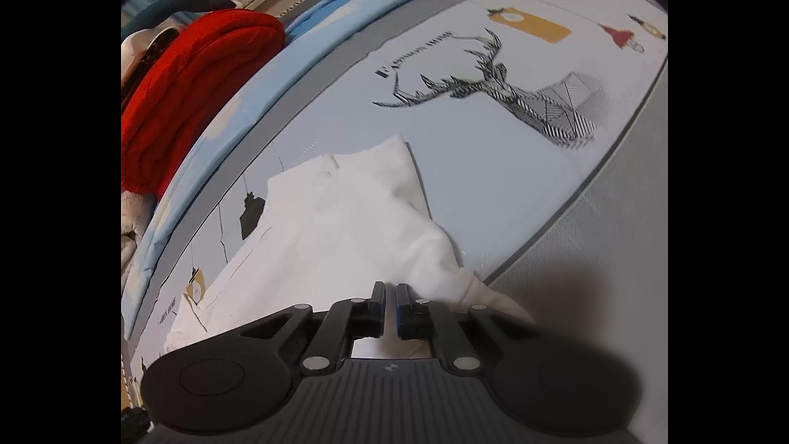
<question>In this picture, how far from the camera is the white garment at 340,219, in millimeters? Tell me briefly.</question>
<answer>Maybe 207 millimetres.</answer>
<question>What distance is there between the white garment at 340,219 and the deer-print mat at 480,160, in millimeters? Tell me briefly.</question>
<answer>Roughly 124 millimetres.</answer>
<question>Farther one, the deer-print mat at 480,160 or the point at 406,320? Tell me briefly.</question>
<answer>The farther one is the deer-print mat at 480,160.</answer>
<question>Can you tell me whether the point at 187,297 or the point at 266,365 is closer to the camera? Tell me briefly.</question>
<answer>The point at 266,365 sits closer.</answer>
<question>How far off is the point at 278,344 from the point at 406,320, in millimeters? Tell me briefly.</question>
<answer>Approximately 50 millimetres.</answer>
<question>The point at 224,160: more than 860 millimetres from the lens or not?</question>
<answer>No</answer>
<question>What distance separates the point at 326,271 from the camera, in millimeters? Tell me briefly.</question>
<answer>Somewhere near 187 millimetres.</answer>
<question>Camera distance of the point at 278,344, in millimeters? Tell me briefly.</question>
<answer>63 millimetres or so.</answer>
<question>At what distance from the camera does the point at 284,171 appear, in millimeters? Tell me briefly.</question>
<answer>278 millimetres or so.</answer>
